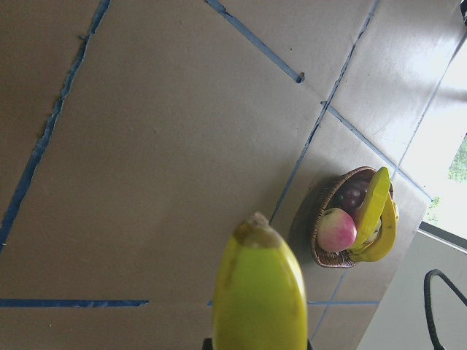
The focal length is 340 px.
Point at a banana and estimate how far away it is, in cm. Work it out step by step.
Location: (260, 300)
Opposite edges: (217, 281), (302, 281)
Size in pixels = 302 - 217 = 85 px
True size ~ 3.5 cm
Depth = focal length * true size / size in pixels = 340 * 3.5 / 85 = 14.0 cm
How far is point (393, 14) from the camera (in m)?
0.636
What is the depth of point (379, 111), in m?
0.725
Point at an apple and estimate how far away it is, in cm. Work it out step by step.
Location: (336, 236)
Opposite edges: (336, 208), (336, 251)
Size in pixels = 251 - 208 = 43 px
True size ~ 8.4 cm
Depth = focal length * true size / size in pixels = 340 * 8.4 / 43 = 66.4 cm
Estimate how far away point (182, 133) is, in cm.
42.7
